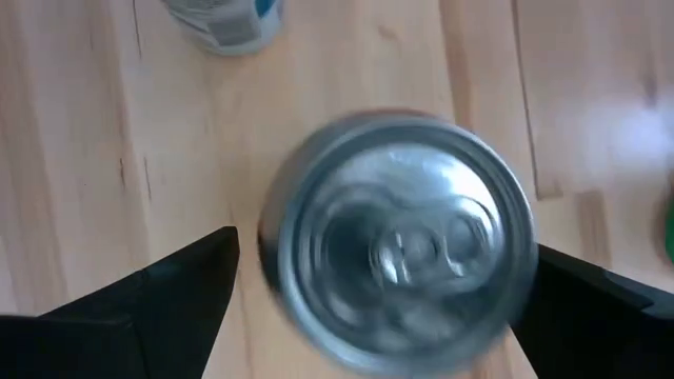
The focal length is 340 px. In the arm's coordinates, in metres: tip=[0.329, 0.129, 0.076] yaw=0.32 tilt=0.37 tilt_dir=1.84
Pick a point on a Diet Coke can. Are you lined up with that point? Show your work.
Diet Coke can: pixel (398, 244)
Where the gripper would land: (367, 243)
Error right in the image ≈ 0.001 m
Error up in the image ≈ 0.006 m
Image right, in the arm's axes = (cos(yaw), sin(yaw)) = (cos(0.32), sin(0.32)) = (0.949, 0.315)
Image up, in the arm's axes = (-sin(yaw), cos(yaw)) = (-0.315, 0.949)
Move = error right × image right + error up × image up = 0.001 × (0.949, 0.315) + 0.006 × (-0.315, 0.949) = (-0.001, 0.006) m
Goal = tip + move = (0.329, 0.129) + (-0.001, 0.006) = (0.328, 0.135) m
Length of the move = √((-0.001)² + 0.006²) = 0.006 m
Lined up (within 0.02 m)? 0.006 < 0.02, so yes
